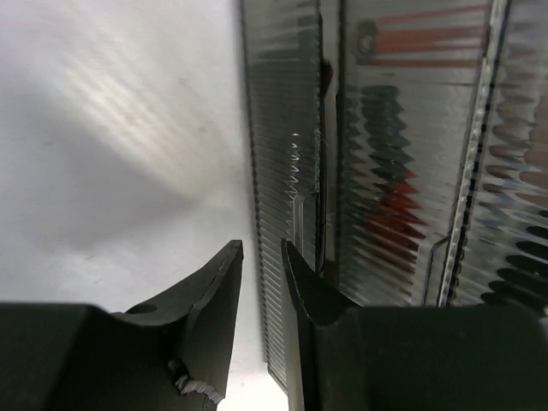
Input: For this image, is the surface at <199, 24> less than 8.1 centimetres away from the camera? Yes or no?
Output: No
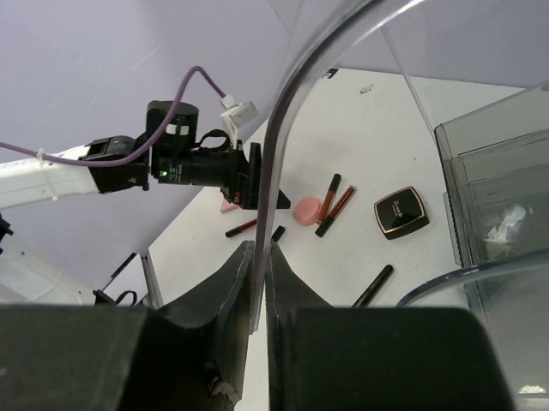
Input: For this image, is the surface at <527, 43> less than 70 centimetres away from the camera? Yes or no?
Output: Yes
